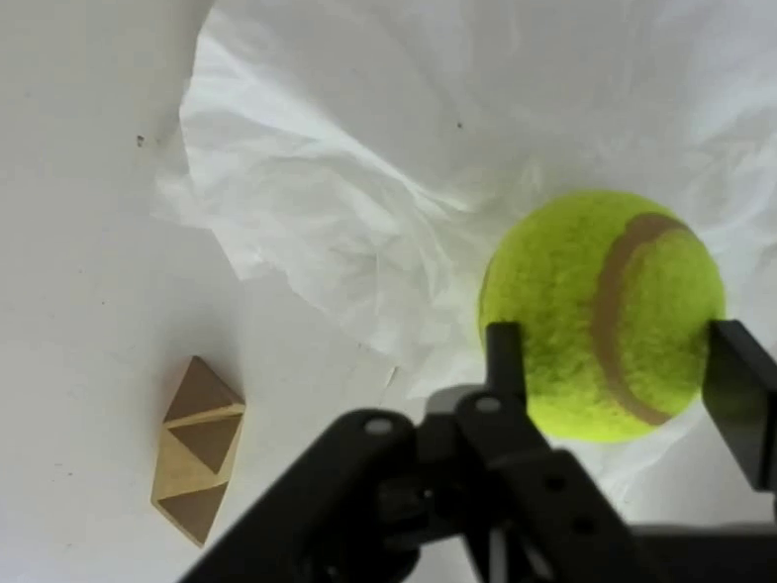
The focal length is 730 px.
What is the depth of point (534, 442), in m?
0.112
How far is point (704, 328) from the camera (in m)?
0.168
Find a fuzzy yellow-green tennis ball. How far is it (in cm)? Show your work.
Pixel: (603, 273)
Endpoints: (545, 205), (667, 419)
Apparent span = sqrt((667 - 545)^2 + (419 - 205)^2) = 246 px
Real span: about 5.8 cm
Depth = focal length * real span / apparent span = 730 * 5.8 / 246 = 17.2 cm
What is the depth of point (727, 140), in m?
0.215
